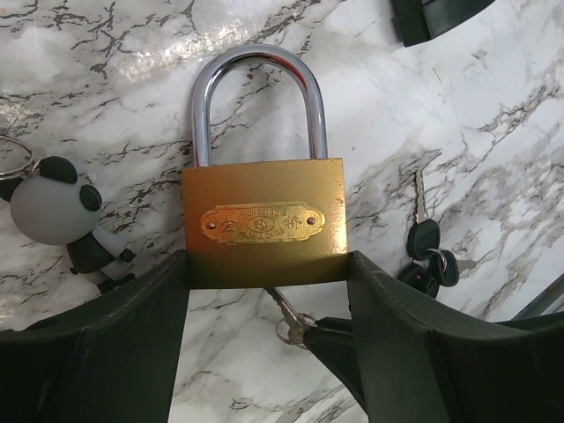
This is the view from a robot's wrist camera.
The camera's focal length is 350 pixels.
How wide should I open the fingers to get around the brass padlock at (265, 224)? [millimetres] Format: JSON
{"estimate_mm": 62}

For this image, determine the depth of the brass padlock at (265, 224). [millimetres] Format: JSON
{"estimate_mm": 135}

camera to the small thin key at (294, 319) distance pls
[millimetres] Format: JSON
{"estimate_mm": 161}

